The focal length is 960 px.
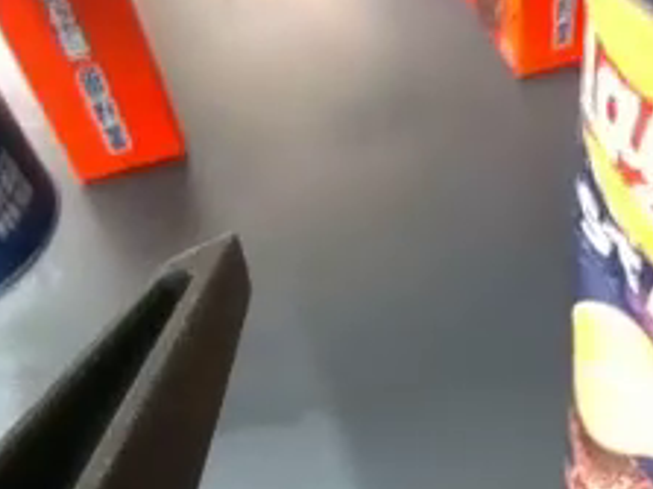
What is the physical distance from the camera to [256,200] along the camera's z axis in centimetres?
37.5

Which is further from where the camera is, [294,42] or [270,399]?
[294,42]

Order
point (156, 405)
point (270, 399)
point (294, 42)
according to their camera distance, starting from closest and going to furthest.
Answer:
point (156, 405), point (270, 399), point (294, 42)

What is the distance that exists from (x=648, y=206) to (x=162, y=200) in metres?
0.26

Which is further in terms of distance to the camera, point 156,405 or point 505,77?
point 505,77

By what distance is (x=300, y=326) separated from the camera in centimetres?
33.4

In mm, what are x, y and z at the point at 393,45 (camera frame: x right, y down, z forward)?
(31, -86, 424)

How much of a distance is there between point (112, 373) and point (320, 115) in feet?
0.99

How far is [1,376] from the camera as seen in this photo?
33.9cm

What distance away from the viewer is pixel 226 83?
16.55 inches

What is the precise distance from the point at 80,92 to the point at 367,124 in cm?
10.4

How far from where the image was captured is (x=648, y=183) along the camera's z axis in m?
0.15

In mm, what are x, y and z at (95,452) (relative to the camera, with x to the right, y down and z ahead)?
(-20, 19, 93)

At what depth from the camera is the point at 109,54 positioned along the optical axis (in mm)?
355

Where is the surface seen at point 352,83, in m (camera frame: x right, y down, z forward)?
(0.014, -0.067, 0.411)

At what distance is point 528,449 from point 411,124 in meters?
0.15

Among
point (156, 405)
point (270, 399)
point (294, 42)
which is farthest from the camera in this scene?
point (294, 42)

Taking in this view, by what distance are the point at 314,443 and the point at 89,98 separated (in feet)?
0.49

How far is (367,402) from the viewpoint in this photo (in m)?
0.31

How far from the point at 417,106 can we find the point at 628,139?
0.838 ft

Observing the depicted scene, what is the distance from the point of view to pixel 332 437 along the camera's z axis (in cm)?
30.3

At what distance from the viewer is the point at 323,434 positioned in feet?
1.00

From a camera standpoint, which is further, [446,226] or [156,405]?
[446,226]
